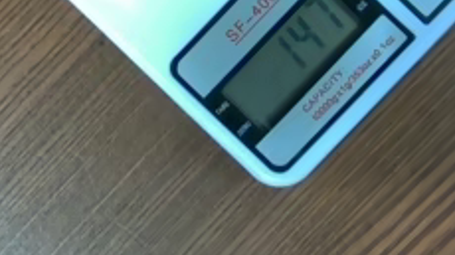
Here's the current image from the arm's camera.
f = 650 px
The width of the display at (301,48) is 2.2 centimetres.
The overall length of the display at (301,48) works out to 5.1 centimetres.
